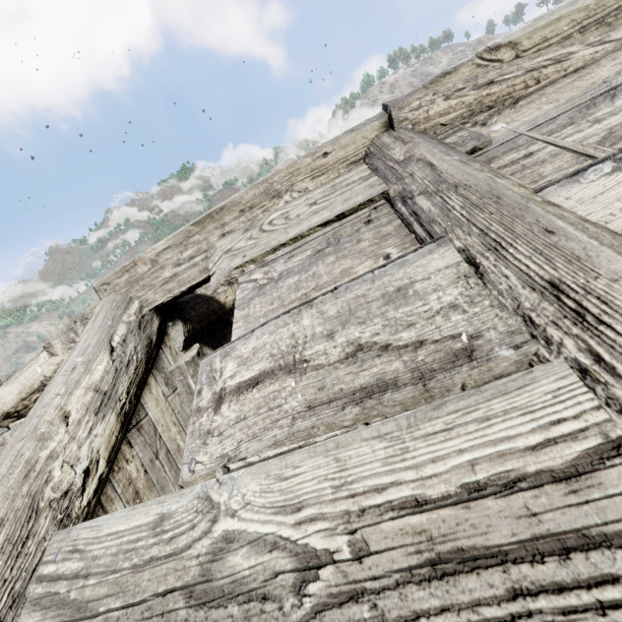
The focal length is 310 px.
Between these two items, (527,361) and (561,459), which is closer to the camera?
(561,459)

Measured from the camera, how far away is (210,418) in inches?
46.5

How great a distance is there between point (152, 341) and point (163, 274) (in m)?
0.55

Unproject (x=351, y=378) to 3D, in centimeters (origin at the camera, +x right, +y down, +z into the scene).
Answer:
(13, 21, 98)

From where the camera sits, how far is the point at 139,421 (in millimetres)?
2182

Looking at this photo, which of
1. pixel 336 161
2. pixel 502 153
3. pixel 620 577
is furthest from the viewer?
pixel 336 161

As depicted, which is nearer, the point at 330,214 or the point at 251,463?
the point at 251,463

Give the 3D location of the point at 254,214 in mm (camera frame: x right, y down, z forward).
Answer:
(-409, -702, 2270)

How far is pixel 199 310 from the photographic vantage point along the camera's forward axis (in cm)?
321

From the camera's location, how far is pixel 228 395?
3.96ft

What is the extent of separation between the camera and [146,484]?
2038 mm

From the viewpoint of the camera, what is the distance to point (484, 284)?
37.5 inches

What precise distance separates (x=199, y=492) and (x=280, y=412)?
348mm

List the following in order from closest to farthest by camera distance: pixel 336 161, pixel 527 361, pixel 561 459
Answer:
1. pixel 561 459
2. pixel 527 361
3. pixel 336 161

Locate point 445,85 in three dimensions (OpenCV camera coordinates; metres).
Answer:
(0.79, -1.33, 1.86)

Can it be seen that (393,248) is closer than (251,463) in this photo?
No

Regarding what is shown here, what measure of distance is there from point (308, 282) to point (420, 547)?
1.08m

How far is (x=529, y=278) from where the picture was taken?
33.1 inches

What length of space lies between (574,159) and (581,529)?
129cm

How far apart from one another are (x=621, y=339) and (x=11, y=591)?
2172mm

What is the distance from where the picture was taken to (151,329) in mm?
2556

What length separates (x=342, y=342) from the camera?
1084mm

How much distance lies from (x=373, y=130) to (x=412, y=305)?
1498 millimetres
